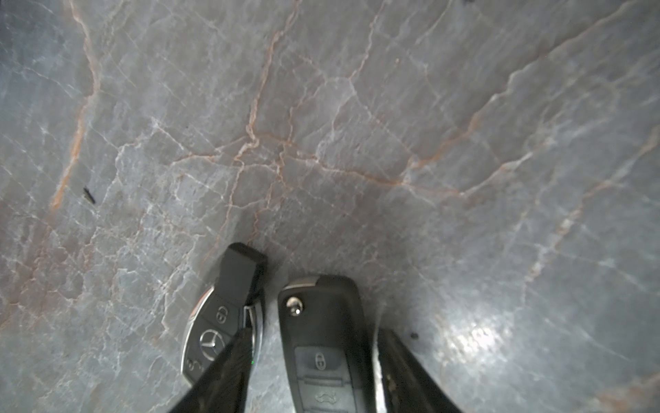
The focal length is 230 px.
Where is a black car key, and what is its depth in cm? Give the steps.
Location: (319, 307)
Edge pixels: (284, 352), (368, 340)
Apparent size = √((368 − 284)² + (352 − 340)²) = 85 px
Real size ≈ 3.3 cm
Depth = focal length × real size / apparent size = 230 × 3.3 / 85 = 8.9 cm
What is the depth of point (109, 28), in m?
0.111
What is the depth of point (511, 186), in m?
0.080
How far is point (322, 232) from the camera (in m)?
0.098
